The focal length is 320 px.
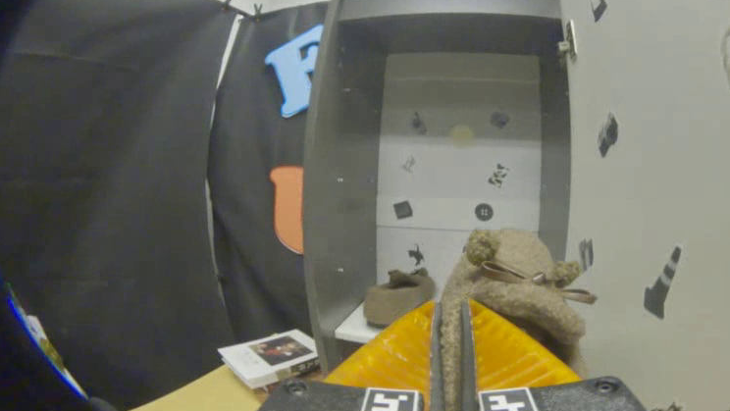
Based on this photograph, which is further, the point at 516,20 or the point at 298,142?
the point at 298,142

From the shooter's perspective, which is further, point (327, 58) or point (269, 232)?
point (269, 232)

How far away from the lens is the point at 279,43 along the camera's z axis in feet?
3.311

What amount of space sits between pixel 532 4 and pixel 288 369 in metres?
0.967

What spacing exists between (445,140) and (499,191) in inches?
6.48

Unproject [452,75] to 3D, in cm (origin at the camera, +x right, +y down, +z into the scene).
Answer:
(17.9, -32.4, 61.1)

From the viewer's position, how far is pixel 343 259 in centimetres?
53.3

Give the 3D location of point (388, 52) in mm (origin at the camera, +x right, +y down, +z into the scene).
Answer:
(34, -393, 636)

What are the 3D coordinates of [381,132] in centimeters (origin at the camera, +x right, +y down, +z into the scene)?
(3.1, -17.8, 66.7)

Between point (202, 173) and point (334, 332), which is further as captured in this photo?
point (202, 173)

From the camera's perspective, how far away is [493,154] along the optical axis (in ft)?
1.943

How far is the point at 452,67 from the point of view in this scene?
1.999 feet

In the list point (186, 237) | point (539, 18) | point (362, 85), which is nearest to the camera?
point (539, 18)

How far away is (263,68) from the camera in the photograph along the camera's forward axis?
3.355 ft

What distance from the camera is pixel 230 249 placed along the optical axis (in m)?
1.039

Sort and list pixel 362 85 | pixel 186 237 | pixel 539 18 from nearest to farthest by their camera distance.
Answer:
pixel 539 18
pixel 362 85
pixel 186 237

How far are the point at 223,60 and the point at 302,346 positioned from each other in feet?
3.812

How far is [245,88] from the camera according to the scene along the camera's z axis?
102.9 cm

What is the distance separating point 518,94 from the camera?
56.6cm

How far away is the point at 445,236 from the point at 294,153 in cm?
57.3

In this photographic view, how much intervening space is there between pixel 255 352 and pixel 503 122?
866 mm

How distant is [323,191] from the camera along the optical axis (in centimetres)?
47.1

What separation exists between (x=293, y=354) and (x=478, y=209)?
60.8cm
